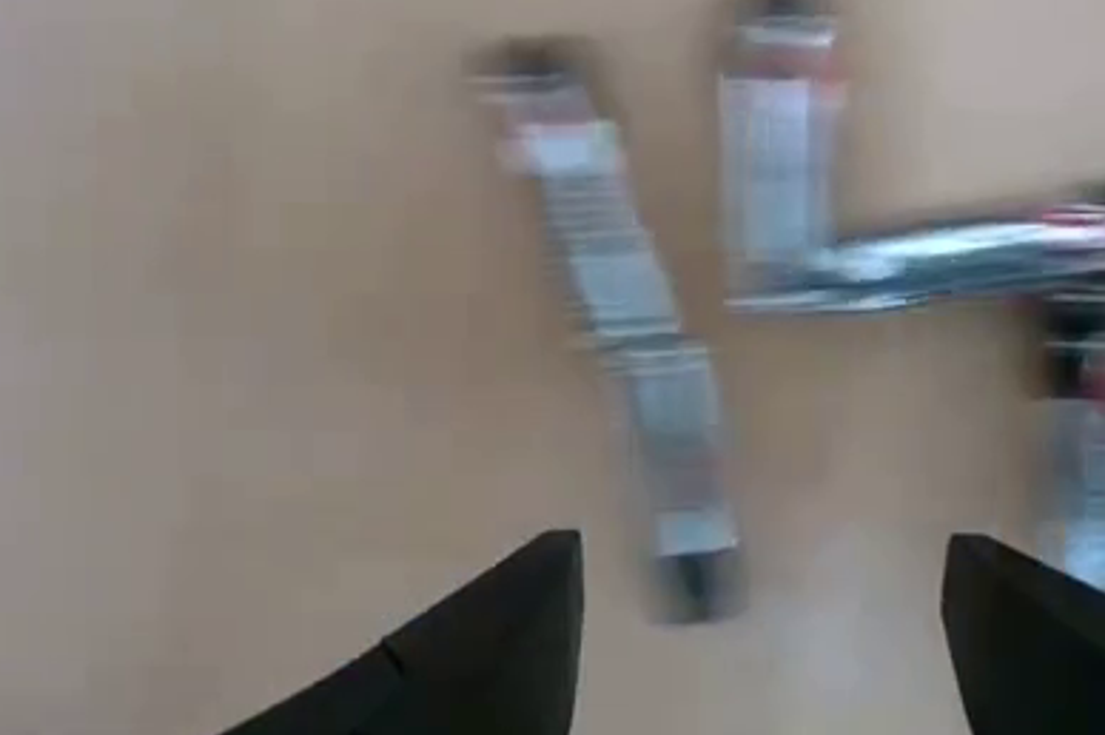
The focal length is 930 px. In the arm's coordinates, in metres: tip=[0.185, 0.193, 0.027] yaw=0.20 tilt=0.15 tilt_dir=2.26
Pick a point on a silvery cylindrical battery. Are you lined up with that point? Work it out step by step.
Silvery cylindrical battery: at (781, 81)
Going straight down, the gripper lands at: (768, 475)
Error right in the picture ≈ 0.001 m
Error up in the picture ≈ 0.058 m
Picture right, in the arm's axes = (cos(yaw), sin(yaw)) = (cos(0.20), sin(0.20)) = (0.980, 0.199)
Picture up, in the arm's axes = (-sin(yaw), cos(yaw)) = (-0.199, 0.980)
Move = error right × picture right + error up × picture up = 0.001 × (0.980, 0.199) + 0.058 × (-0.199, 0.980) = (-0.011, 0.057) m
Target = tip + move = (0.185, 0.193) + (-0.011, 0.057) = (0.174, 0.250) m
Length of the move = √((-0.011)² + 0.057²) = 0.058 m
Lined up (within 0.02 m)? 0.058 ≥ 0.02, so no
